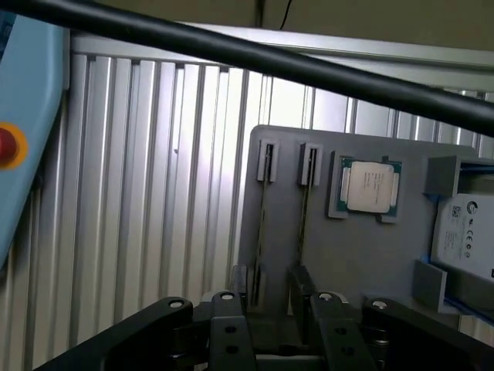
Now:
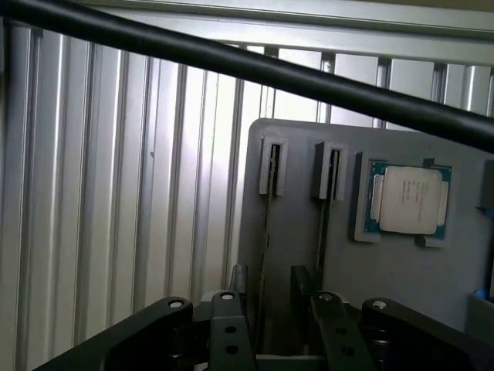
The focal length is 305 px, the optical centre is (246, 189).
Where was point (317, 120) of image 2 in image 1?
[302, 126]
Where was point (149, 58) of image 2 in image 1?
[175, 78]
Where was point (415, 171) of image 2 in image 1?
[373, 165]
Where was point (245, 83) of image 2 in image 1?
[248, 97]
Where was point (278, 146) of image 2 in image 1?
[271, 145]
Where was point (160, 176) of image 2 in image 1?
[182, 168]
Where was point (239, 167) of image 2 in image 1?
[243, 161]
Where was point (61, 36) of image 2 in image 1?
[108, 61]
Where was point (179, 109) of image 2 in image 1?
[197, 117]
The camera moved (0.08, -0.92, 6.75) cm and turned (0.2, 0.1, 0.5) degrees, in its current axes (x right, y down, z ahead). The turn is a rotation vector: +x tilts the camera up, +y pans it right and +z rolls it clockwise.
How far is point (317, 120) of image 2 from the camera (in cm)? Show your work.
Same point in image 1: (302, 126)
Lens distortion: small
With the camera's turn undone = (302, 126) rotated by (-0.2, -0.1, -0.5) degrees = (301, 127)
Disparity in x = 301 − 317 = -16 px
Pixels from centre = 301 − 246 = 55 px
Depth = (focal length × move right − pixels from centre × move ahead) / disparity = (305 × 0.08 − 55 × 6.75) / (-16) = (24.4 − 371.25) / (-16) = -346.85 / (-16) = 21.7 cm
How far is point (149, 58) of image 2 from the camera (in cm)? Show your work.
Same point in image 1: (175, 78)
Lens distortion: small
With the camera's turn undone = (175, 78) rotated by (-0.2, -0.1, -0.5) degrees = (174, 80)
Disparity in x = 174 − 149 = 25 px
Pixels from centre = 174 − 246 = -72 px
Depth = (focal length × move right − pixels from centre × move ahead) / disparity = (305 × 0.08 − (-72) × 6.75) / 25 = (24.4 − (-486)) / 25 = 510.4 / 25 = 20.4 cm
